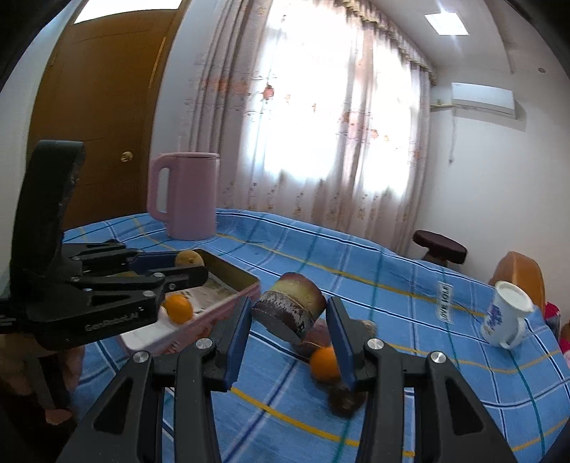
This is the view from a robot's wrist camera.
[INFO] farther from lens, the spot at pixel x=385, y=197 or the spot at pixel x=245, y=320: The spot at pixel x=385, y=197.
[INFO] farther from lens, the spot at pixel x=332, y=212 or the spot at pixel x=379, y=174: The spot at pixel x=379, y=174.
[INFO] farther from lens, the spot at pixel x=406, y=123 or the spot at pixel x=221, y=338: The spot at pixel x=406, y=123.
[INFO] the spot at pixel x=301, y=166 distance from viewpoint: 1.3 meters.
[INFO] Euclidean the spot at pixel x=301, y=166–the spot at pixel x=379, y=174: 0.9 meters.
[INFO] dist the spot at pixel x=406, y=123 to the spot at pixel x=221, y=338: 2.4 meters.
